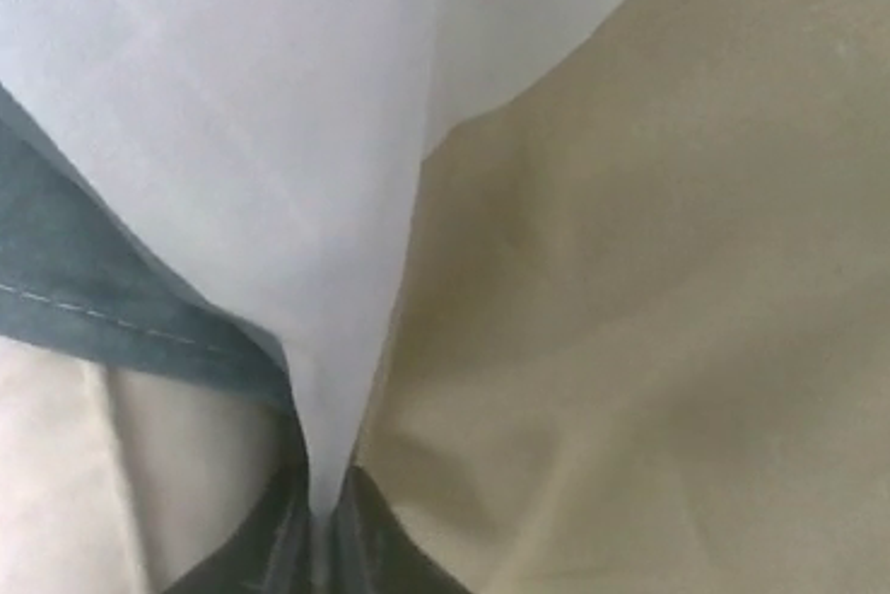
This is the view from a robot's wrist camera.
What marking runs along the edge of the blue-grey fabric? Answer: A line of pale stitching
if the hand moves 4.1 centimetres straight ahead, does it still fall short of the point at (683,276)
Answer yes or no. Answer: no
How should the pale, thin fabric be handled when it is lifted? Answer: Gently, without pulling hard
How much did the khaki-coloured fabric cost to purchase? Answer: The price of the fabric cannot be determined from the photo.
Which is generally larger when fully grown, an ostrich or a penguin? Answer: An ostrich is generally larger than a penguin.
